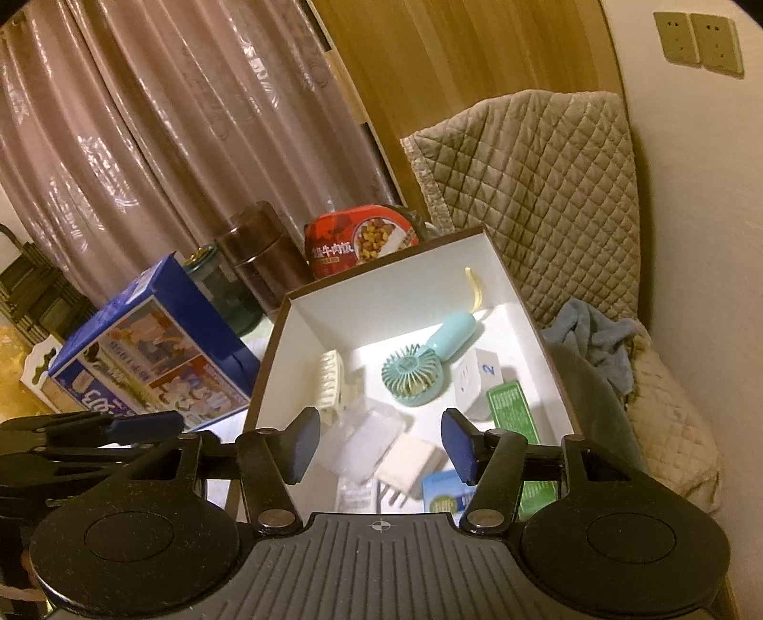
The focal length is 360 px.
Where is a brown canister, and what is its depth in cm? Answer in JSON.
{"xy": [260, 263], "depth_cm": 52.2}
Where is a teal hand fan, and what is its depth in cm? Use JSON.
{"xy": [415, 372], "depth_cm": 36.1}
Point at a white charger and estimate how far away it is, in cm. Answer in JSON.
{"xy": [408, 463], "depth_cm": 30.0}
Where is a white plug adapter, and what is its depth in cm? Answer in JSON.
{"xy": [470, 382], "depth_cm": 31.5}
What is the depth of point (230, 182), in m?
1.319
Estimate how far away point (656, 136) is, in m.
0.434
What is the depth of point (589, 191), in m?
0.514
